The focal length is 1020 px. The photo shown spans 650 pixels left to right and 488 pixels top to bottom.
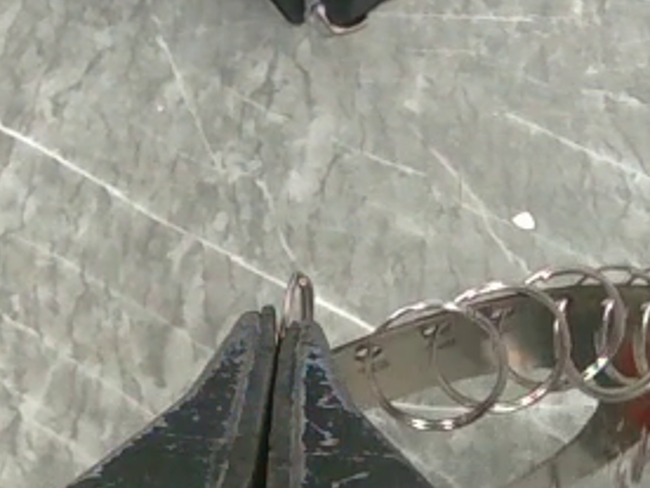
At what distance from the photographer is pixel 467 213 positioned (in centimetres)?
44.9

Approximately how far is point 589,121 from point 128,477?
1.351 feet

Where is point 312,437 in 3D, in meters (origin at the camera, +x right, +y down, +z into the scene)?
(-0.001, 0.018, 0.098)

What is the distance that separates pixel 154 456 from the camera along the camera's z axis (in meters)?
0.092

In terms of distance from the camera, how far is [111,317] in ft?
1.434

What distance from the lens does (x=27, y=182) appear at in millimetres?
477

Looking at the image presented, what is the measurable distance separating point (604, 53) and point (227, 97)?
0.601 ft

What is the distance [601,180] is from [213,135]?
180 millimetres

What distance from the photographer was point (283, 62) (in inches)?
19.72

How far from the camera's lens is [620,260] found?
0.431 m

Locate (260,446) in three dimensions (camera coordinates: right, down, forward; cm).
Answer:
(-0.6, 1.9, 9.6)

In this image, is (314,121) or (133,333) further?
(314,121)

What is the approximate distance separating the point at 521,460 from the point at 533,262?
0.286 feet

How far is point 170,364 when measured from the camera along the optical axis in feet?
1.390

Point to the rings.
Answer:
(578, 333)

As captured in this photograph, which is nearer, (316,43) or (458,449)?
(458,449)

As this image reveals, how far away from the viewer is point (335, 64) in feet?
1.634
